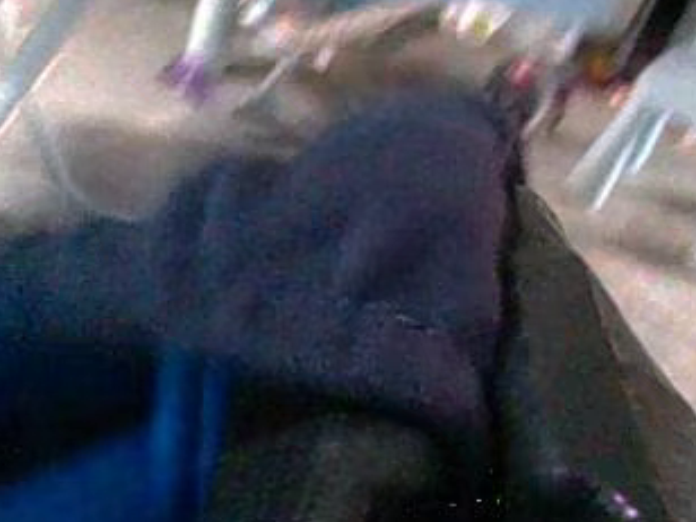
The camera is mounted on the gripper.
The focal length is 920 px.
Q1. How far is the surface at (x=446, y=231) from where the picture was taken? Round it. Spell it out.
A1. seven centimetres

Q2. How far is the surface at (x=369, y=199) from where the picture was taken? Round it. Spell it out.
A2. seven centimetres

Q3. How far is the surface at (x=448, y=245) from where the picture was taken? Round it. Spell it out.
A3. seven centimetres

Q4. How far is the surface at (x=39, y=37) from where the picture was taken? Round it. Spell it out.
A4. seventy-one centimetres

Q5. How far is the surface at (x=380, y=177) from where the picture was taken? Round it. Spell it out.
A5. seven centimetres

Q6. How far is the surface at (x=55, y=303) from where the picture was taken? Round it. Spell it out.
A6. eight centimetres

